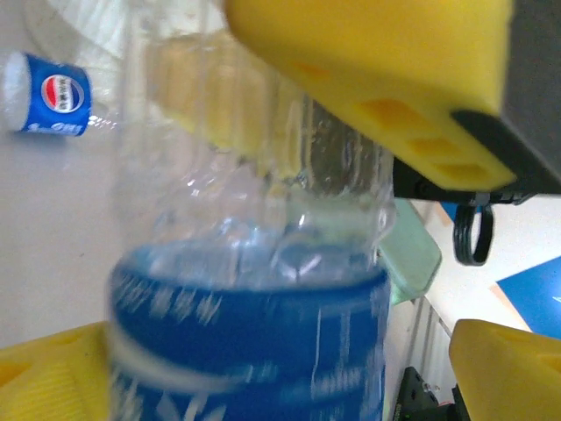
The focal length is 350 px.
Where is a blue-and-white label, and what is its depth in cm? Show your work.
Location: (61, 89)
Opposite edges: (56, 133), (59, 64)
Apparent size = sqrt((59 - 56)**2 + (133 - 64)**2) = 69 px
Physical size ~ 5.1 cm
Depth = focal length * physical size / apparent size = 350 * 5.1 / 69 = 25.9 cm
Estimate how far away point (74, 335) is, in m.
0.083
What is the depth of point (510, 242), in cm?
57.7
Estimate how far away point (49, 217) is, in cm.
25.2
